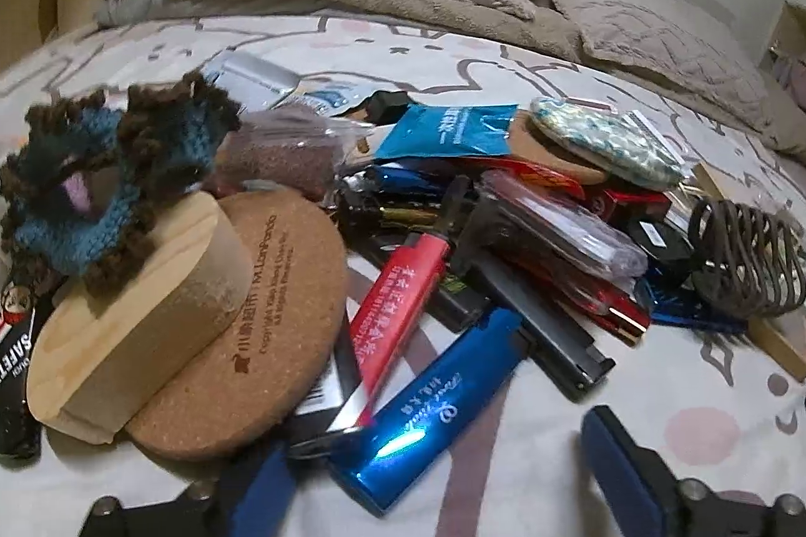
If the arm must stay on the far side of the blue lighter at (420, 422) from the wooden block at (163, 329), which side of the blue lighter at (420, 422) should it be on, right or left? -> right
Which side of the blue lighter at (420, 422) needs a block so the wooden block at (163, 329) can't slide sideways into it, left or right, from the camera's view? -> left
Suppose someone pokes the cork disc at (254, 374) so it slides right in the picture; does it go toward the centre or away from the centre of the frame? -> toward the centre
